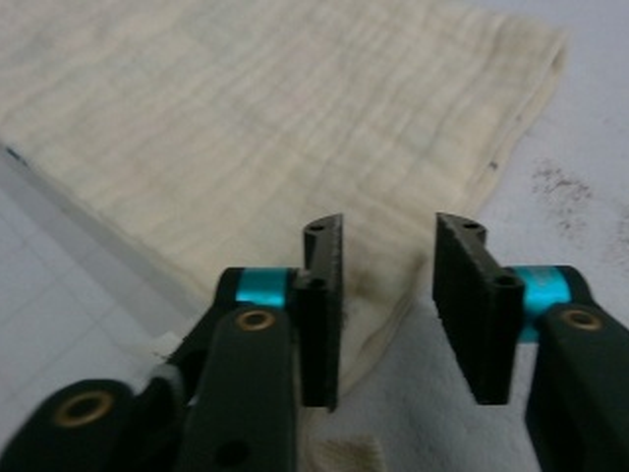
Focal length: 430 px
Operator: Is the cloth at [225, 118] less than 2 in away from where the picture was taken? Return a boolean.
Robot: False
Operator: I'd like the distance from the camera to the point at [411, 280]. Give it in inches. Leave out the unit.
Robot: 4.4
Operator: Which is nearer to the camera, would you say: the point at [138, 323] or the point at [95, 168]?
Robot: point at [138, 323]
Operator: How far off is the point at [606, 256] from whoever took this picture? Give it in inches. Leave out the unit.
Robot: 4.3
